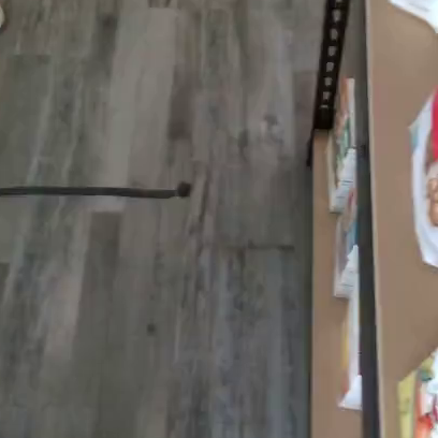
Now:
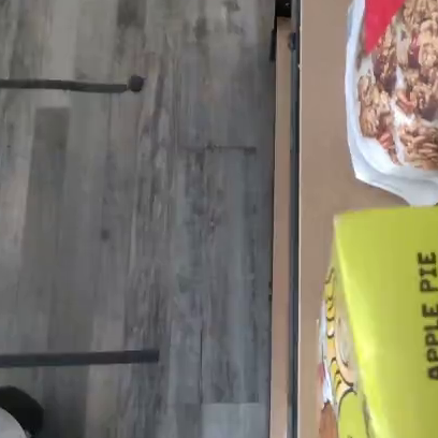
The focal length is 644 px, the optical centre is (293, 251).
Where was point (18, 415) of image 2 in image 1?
out of view
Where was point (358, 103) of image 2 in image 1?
[426, 200]
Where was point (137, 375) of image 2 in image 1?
out of view
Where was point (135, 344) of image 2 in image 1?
[177, 437]
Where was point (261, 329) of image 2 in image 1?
[300, 422]
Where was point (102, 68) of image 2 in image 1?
[153, 176]
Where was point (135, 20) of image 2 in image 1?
[184, 134]
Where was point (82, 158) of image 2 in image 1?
[132, 257]
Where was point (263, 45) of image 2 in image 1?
[299, 155]
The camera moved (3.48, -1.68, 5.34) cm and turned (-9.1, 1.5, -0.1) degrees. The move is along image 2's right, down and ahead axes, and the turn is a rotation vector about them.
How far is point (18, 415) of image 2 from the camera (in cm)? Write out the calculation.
In image 1: out of view, so can't triangulate
Depth by eye ≈ 81.7 cm
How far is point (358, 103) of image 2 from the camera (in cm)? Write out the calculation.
In image 1: (426, 200)
Lens distortion: small
With the camera's turn undone = (426, 200) rotated by (9.1, -1.5, 0.1) degrees = (412, 96)
Disparity in x = 412 − 358 = 54 px
Pixels from centre = 412 − 293 = 119 px
Depth = (focal length × move right − pixels from centre × move ahead) ÷ disparity = (644 × 3.48 − 119 × 5.34) ÷ 54 = (2241.12 − 635.46) ÷ 54 = 1605.66 ÷ 54 = 29.7 cm
